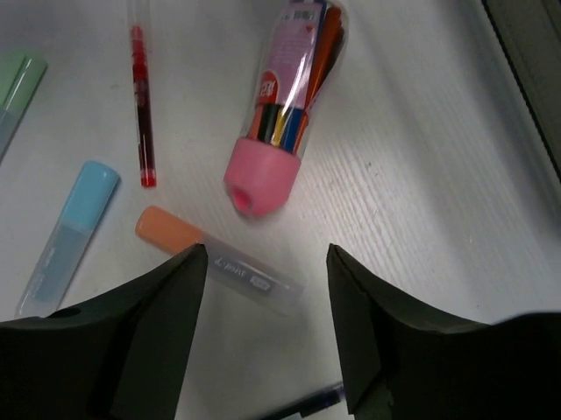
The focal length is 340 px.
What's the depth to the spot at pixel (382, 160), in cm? Roughly 23 cm
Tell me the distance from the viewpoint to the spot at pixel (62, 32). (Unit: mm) Roughly 248 mm
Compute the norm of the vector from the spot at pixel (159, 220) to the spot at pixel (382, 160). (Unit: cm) Roughly 15 cm
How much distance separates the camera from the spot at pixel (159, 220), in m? Roughly 0.22 m
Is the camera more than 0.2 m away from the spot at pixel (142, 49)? Yes
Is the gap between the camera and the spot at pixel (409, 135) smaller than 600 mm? Yes
